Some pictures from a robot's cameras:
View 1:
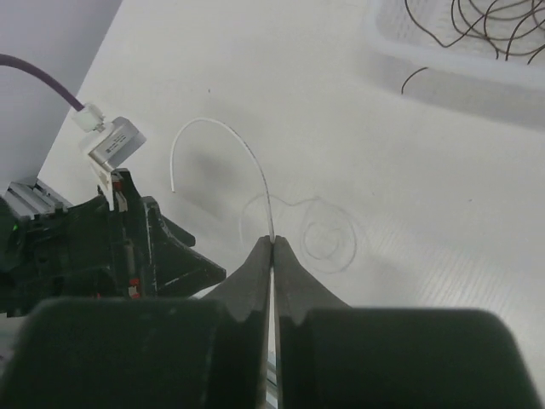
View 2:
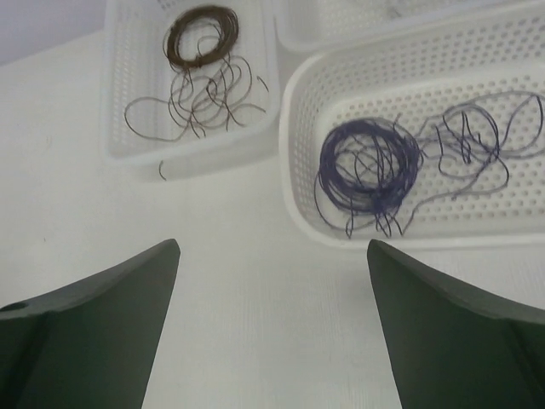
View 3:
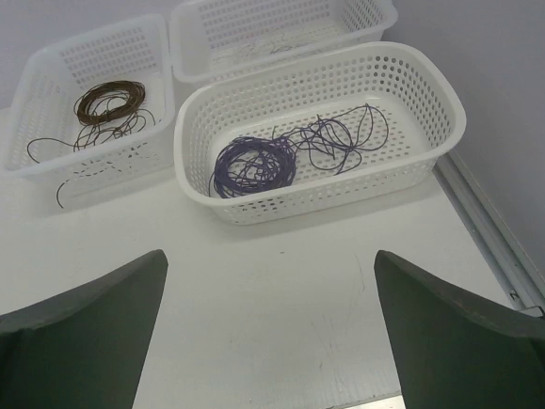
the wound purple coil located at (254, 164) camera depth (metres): 0.550
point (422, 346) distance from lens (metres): 0.099
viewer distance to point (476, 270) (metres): 0.405
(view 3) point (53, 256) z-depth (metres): 0.530
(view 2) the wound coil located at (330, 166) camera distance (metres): 0.436
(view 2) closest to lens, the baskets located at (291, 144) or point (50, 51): baskets located at (291, 144)
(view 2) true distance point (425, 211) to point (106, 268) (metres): 0.486
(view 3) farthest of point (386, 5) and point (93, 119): point (93, 119)
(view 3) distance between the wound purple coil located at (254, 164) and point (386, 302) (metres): 0.434
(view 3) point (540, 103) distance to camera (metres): 0.369
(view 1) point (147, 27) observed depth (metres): 0.589
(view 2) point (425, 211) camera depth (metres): 0.395
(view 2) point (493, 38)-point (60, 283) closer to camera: point (493, 38)
